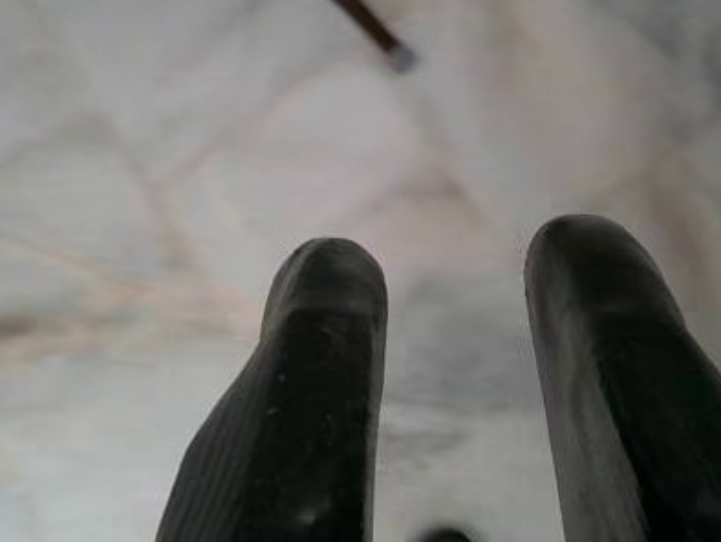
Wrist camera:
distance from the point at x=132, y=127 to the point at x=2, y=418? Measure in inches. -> The distance is about 11.7 in.
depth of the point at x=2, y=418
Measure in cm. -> 68.1 cm, roughly.
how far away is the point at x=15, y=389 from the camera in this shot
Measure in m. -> About 0.687 m.
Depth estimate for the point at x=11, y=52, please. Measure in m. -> Roughly 0.805 m.
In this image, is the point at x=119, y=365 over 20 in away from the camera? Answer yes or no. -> yes
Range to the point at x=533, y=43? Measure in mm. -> That's 773 mm.
